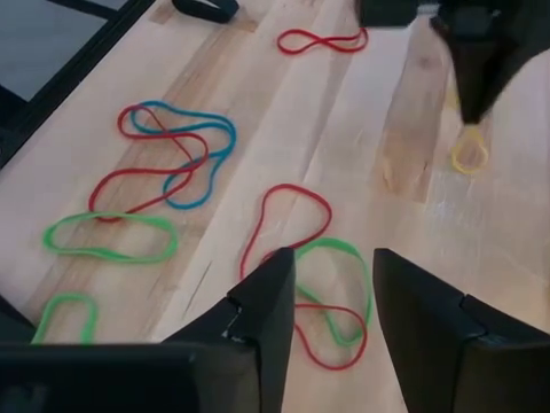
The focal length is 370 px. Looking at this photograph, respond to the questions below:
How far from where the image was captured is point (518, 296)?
0.227 meters

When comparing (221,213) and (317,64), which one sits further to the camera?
(317,64)

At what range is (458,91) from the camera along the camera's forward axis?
253 millimetres

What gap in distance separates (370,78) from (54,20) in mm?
1521

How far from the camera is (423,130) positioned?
289mm

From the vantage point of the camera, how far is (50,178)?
25.4 cm

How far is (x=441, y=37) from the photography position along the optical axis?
227 millimetres

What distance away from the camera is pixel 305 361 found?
0.677ft

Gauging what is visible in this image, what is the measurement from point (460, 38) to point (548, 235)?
5.97 inches

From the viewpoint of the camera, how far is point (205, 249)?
235 mm

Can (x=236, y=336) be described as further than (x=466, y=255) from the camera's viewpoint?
No

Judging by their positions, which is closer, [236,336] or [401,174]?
[236,336]

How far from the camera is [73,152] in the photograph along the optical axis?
0.265m

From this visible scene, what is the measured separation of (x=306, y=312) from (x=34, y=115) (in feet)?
0.765

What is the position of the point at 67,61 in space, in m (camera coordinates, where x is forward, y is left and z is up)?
(0.302, 0.161, 0.113)

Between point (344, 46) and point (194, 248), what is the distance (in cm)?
22.5

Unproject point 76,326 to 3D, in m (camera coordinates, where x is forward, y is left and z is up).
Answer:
(0.212, 0.107, -0.065)
